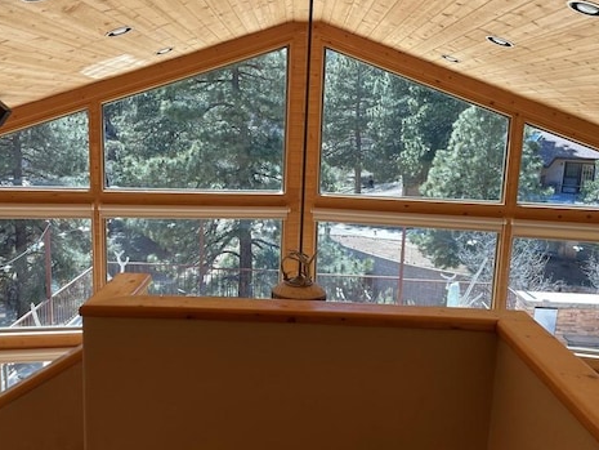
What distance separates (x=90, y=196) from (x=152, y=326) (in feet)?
16.9

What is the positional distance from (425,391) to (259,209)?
5.05 meters

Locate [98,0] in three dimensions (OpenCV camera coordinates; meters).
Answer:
(-1.13, -1.26, 3.26)

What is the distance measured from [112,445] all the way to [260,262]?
16.4 feet

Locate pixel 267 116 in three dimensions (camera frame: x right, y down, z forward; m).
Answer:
(-0.37, -1.24, 6.69)

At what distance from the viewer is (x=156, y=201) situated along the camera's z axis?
6.55 metres

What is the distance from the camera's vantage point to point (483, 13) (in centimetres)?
367

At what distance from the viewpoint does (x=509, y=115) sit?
6576 mm

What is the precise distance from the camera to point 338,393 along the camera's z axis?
1.71 m

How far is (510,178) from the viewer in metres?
6.60

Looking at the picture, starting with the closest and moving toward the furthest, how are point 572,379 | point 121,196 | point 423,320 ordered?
point 572,379, point 423,320, point 121,196

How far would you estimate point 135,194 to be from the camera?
21.3 feet

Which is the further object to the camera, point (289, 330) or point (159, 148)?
point (159, 148)

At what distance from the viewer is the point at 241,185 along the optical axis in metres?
6.72

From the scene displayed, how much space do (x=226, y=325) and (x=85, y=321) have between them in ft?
1.38

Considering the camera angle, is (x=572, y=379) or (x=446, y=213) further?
(x=446, y=213)

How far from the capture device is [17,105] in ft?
19.7

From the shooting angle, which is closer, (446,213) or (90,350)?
(90,350)

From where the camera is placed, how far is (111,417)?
5.74ft

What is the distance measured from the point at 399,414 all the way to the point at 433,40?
4.22m

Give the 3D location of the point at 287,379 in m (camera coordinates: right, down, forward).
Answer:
(-0.03, 0.46, 1.71)

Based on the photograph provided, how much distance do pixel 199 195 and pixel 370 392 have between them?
5158 millimetres

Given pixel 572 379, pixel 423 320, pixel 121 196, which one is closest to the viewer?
pixel 572 379
